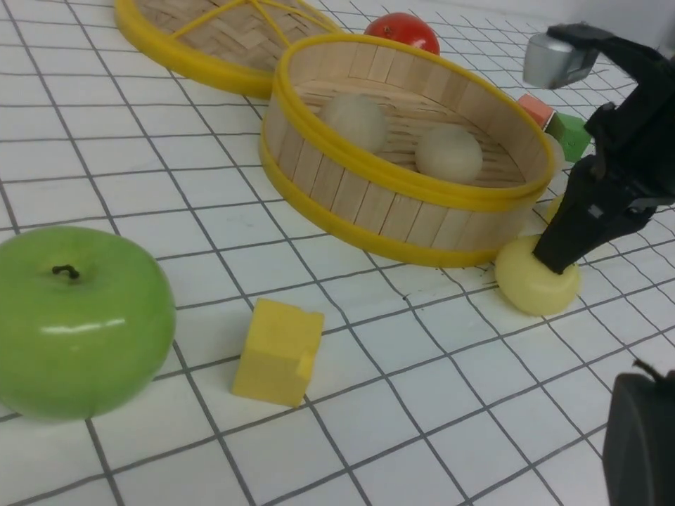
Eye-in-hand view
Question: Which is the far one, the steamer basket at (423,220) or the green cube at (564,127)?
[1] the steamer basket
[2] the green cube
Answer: 2

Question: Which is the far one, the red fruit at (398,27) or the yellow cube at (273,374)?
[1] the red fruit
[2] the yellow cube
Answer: 1

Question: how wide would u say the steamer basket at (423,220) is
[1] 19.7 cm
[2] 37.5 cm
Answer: 1

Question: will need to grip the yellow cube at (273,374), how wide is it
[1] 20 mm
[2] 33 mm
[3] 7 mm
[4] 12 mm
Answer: 2

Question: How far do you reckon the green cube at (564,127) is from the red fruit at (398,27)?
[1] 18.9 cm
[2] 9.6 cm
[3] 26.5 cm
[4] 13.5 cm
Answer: 1

